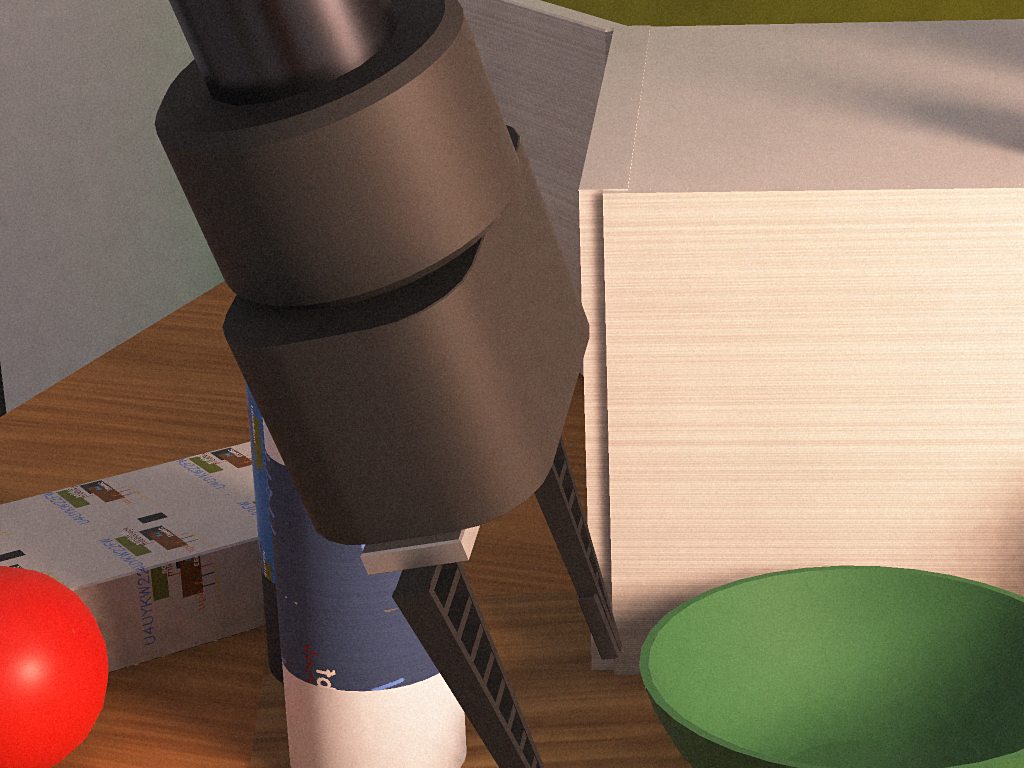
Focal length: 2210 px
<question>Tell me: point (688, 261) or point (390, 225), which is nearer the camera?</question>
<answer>point (390, 225)</answer>
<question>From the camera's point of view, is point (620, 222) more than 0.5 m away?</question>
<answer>yes</answer>
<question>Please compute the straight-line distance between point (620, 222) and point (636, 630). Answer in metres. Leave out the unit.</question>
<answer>0.152</answer>
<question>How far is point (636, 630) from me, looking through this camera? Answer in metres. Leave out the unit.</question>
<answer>0.794</answer>
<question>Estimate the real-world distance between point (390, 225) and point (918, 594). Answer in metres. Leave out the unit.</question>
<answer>0.367</answer>
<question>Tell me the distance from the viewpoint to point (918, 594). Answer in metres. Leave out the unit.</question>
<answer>0.758</answer>
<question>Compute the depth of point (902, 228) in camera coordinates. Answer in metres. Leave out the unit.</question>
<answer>0.736</answer>
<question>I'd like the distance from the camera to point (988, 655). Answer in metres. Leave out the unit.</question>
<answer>0.741</answer>
